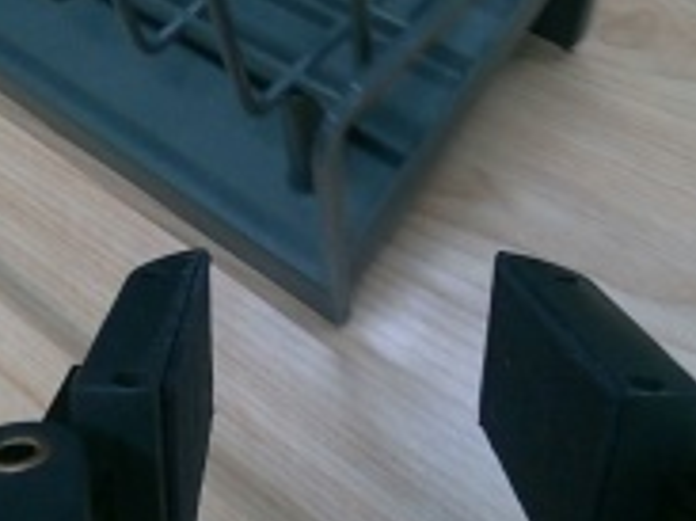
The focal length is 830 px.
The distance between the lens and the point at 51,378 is 17.0 cm.
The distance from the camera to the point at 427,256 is 18.1 cm.
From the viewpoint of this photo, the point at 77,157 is 20.0 cm away.
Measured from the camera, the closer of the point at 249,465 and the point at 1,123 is the point at 249,465.
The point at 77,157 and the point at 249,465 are 9.0 cm apart.
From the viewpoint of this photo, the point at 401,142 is 16.2 cm away.
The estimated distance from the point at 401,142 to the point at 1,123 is 11.0 cm.
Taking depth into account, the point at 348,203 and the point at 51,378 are 7.3 cm apart.
